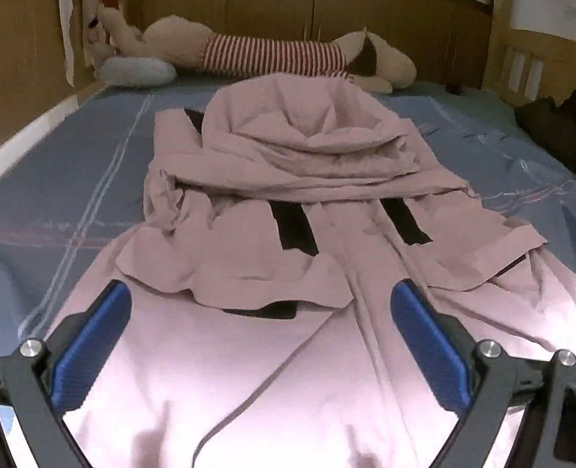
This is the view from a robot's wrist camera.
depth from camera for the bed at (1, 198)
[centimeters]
around 38.2 centimeters
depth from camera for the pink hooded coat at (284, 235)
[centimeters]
around 34.7 centimeters
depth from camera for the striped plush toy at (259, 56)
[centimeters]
around 98.1 centimeters
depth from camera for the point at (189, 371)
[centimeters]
around 18.0 centimeters
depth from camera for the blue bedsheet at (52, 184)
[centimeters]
around 43.0 centimeters
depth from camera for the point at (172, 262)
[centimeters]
around 24.9 centimeters
